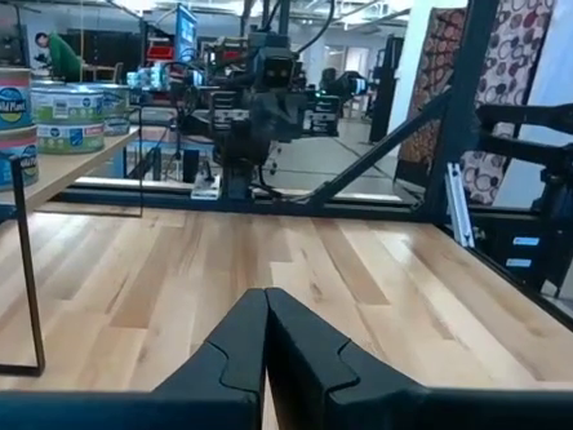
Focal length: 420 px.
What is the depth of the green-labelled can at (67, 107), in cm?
43.1
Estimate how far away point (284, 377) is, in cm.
8.2
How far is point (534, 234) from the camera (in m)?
0.80
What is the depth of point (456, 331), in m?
0.43
